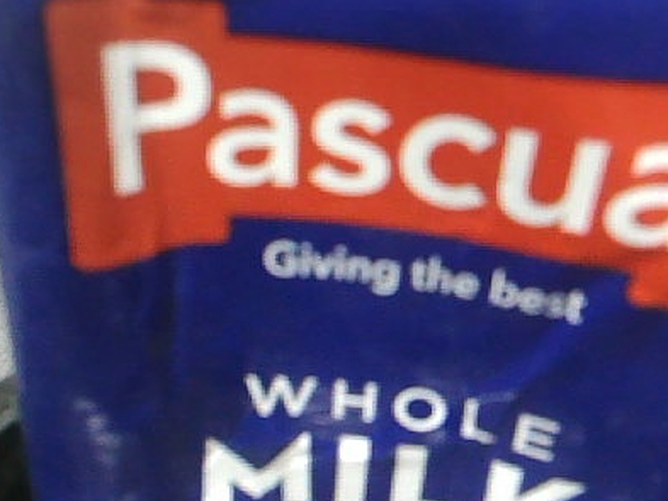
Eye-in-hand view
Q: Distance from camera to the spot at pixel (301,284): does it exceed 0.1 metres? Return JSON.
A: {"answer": false}
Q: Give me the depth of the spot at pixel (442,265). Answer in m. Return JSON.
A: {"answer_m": 0.061}
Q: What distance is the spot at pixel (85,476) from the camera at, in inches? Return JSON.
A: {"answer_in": 2.9}
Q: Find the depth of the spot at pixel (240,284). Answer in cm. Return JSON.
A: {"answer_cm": 6.3}
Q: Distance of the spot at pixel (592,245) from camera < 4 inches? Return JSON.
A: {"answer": true}
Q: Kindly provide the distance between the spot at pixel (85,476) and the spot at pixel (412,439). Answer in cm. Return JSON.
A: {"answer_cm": 2.8}
